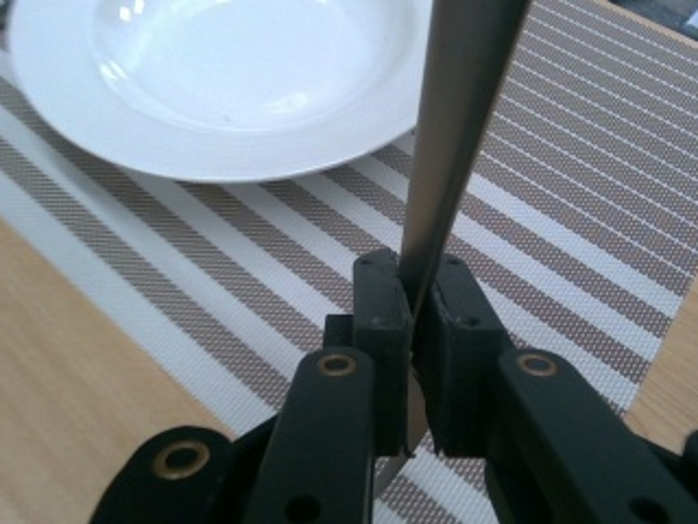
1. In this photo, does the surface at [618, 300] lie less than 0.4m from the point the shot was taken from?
Yes.
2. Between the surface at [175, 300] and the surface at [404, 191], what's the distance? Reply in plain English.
distance from the surface at [175, 300] to the surface at [404, 191] is roughly 0.108m
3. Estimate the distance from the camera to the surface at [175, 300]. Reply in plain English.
The picture puts the surface at [175, 300] at a depth of 0.191m.
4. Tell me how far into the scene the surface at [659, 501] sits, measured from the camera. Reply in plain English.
The distance from the camera to the surface at [659, 501] is 0.045m.
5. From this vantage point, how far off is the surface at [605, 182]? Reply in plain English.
From where the picture was taken, the surface at [605, 182] is about 0.215m away.
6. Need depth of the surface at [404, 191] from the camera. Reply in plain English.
The picture puts the surface at [404, 191] at a depth of 0.214m.
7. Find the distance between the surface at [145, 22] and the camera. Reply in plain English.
The surface at [145, 22] sits 0.245m from the camera.
